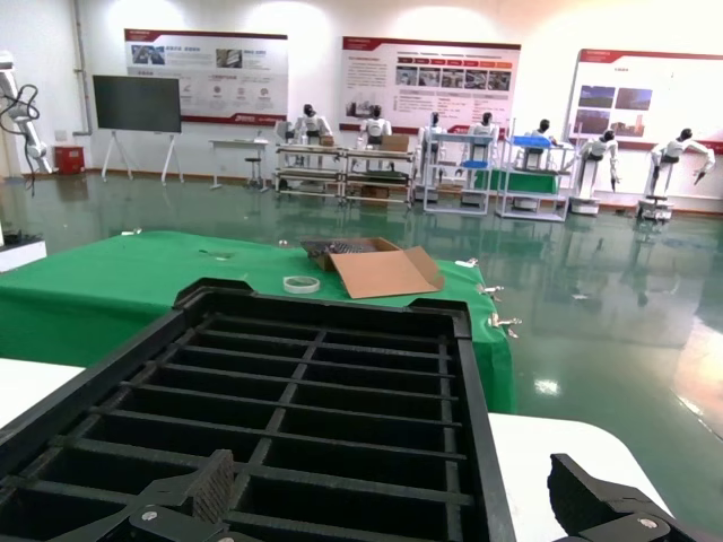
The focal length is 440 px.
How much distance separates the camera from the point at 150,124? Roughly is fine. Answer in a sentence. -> The camera is separated from the point at 150,124 by 638cm.
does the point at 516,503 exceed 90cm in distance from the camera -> No
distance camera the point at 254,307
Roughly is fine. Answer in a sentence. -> Looking through the camera, the point at 254,307 is about 54cm away.
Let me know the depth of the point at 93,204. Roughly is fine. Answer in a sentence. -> The camera is separated from the point at 93,204 by 505cm.
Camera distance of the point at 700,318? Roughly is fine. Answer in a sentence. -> The point at 700,318 lies at roughly 313cm from the camera.
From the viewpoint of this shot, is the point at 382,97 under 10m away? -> Yes
